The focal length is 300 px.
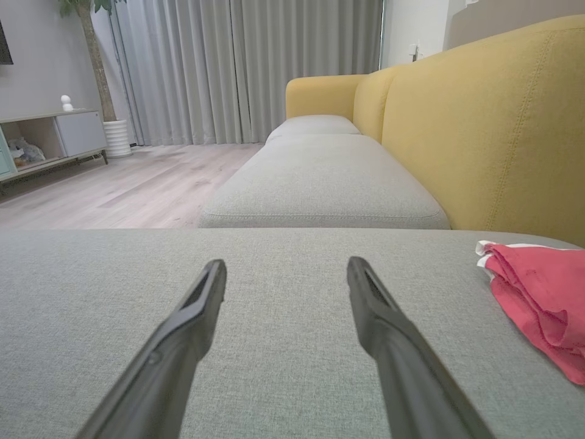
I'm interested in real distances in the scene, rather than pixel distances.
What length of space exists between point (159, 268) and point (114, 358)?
13.0 centimetres

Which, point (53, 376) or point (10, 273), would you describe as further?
point (10, 273)

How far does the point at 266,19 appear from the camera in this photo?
10.779ft

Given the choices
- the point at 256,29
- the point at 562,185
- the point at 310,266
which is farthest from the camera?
the point at 256,29

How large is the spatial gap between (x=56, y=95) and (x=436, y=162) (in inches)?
129.04

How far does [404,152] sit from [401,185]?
399 mm

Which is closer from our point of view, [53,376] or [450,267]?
[53,376]

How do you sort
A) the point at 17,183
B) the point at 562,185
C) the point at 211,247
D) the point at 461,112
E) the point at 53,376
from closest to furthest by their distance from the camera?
the point at 53,376, the point at 211,247, the point at 562,185, the point at 461,112, the point at 17,183

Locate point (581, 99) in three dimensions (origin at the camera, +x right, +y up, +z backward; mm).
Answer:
(443, 185, -468)

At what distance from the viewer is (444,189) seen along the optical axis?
0.72m

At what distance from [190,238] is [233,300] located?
7.21 inches

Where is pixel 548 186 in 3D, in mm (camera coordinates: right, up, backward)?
(435, 56, -518)

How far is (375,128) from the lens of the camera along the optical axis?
1.64m

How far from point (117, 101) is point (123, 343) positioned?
4109 mm

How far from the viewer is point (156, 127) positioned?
3.74 meters

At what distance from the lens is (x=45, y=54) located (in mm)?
2559

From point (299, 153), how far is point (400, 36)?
81.61 inches

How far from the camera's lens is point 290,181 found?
74.1cm

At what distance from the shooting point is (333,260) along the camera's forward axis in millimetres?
356

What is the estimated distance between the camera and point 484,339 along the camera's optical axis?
0.788 ft

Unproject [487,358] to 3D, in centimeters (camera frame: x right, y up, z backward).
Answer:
(14.9, -10.6, -22.3)

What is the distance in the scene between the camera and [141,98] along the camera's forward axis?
3637 millimetres
